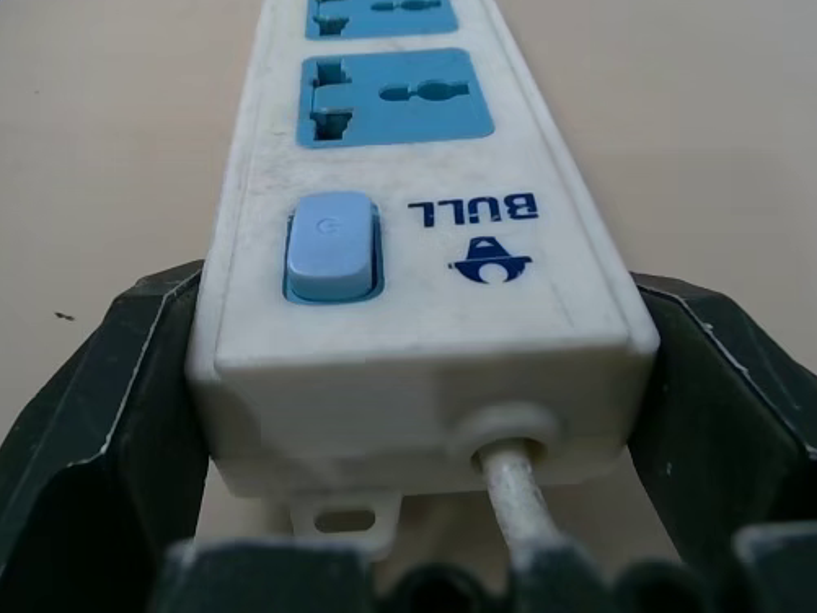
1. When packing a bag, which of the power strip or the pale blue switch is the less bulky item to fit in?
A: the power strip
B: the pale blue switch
B
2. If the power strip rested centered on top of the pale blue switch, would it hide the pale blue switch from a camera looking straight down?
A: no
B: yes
B
